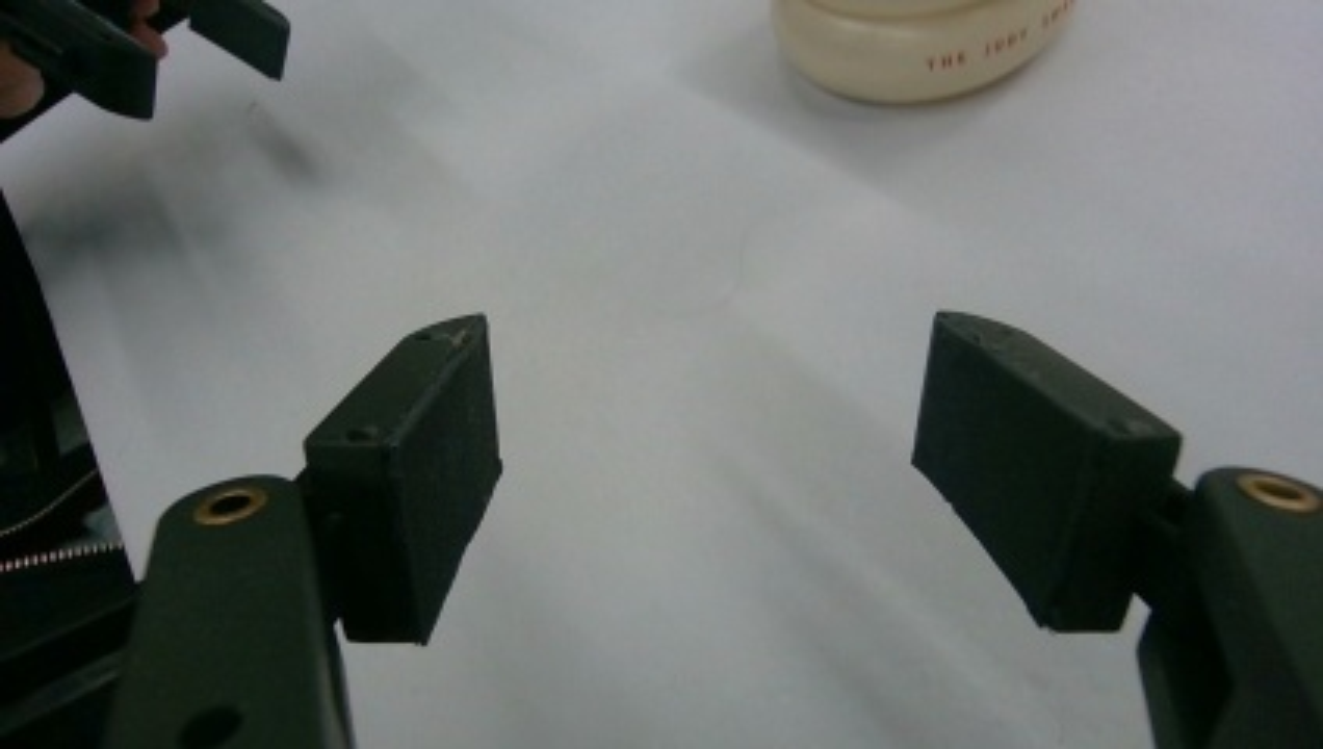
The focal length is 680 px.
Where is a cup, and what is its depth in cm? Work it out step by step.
Position in the image: (937, 48)
Opposite edges: (781, 51), (1040, 51)
Span in the image = 1040 - 781 = 259 px
True span ≈ 8.4 cm
Distance = focal length * true span / span in the image = 680 * 8.4 / 259 = 22.1 cm
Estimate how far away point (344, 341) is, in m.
0.25
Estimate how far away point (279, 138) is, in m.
0.34
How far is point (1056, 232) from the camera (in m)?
0.20
